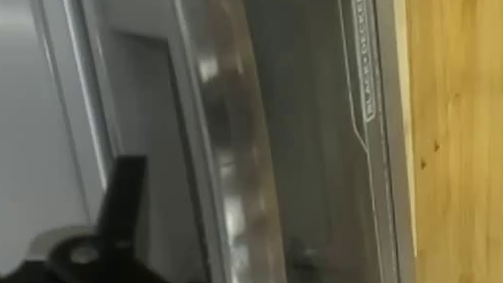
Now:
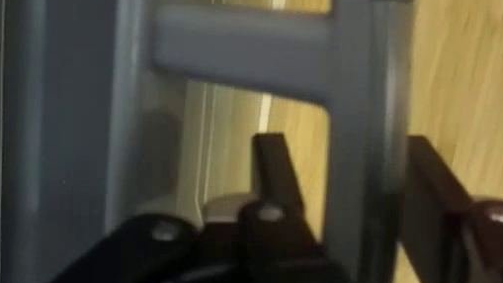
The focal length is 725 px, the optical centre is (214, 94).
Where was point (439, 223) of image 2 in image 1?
on the gripper
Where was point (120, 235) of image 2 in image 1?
on the gripper
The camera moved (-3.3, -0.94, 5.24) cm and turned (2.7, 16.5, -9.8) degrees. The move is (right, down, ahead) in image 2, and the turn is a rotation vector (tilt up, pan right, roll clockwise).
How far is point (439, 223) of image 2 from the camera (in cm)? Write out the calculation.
Match in image 1: it moves with the camera, so can't triangulate
Estimated depth ≈ 13.8 cm
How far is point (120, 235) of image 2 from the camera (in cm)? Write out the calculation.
Match in image 1: it moves with the camera, so can't triangulate
Estimated depth ≈ 11.9 cm
